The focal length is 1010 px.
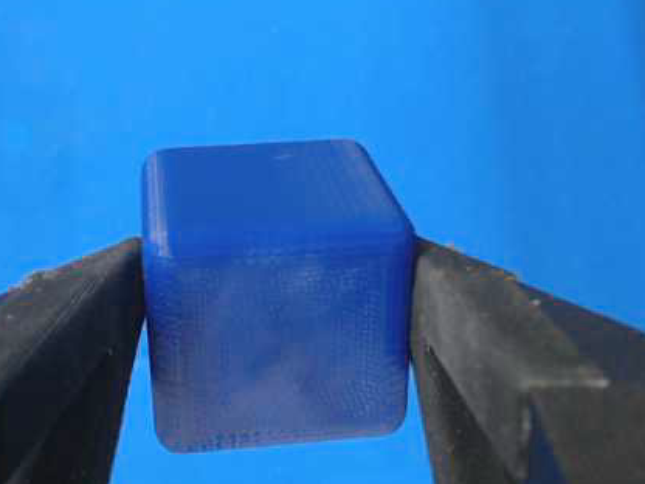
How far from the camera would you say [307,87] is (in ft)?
1.392

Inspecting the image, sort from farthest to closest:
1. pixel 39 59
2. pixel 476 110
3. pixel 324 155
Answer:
pixel 476 110 → pixel 39 59 → pixel 324 155

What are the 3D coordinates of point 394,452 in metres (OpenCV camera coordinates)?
(0.027, 0.080, 0.388)

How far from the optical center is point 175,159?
15.6cm

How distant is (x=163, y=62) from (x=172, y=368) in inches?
11.35

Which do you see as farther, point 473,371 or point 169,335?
point 169,335

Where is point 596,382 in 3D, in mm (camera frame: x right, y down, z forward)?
(22, 11, 82)

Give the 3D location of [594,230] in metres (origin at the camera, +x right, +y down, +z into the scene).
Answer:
(0.117, -0.005, 0.441)

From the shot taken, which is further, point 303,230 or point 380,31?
point 380,31

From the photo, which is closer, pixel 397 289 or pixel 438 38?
pixel 397 289

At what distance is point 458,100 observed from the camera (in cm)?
44.2

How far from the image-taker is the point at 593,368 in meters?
0.085

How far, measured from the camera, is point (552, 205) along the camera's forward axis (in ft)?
1.441

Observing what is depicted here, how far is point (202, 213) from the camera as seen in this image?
0.139 meters

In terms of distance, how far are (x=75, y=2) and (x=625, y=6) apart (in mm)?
255

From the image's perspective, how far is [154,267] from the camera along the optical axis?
133mm

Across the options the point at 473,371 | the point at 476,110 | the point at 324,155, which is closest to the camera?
the point at 473,371

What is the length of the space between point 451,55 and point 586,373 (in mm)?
377

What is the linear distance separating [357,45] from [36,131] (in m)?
0.142

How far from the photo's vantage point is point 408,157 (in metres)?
0.427

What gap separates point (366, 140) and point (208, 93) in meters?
0.069

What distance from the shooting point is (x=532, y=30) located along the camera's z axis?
0.463 metres

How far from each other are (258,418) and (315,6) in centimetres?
31.8
